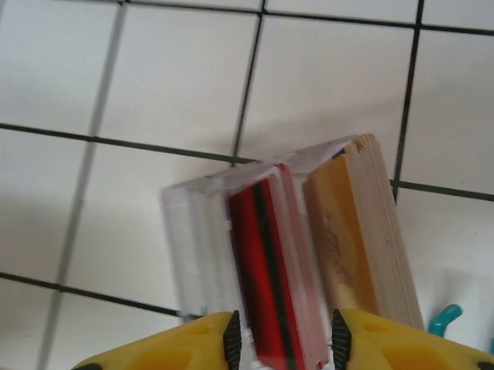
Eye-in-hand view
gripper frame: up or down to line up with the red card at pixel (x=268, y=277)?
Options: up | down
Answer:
down
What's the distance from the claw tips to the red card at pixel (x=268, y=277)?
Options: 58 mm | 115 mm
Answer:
58 mm
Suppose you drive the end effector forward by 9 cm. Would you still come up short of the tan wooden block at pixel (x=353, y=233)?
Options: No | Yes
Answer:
No
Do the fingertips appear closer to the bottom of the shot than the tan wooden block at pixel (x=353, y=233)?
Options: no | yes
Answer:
yes
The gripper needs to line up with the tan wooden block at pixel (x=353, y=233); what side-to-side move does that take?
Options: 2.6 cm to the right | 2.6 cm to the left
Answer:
2.6 cm to the right
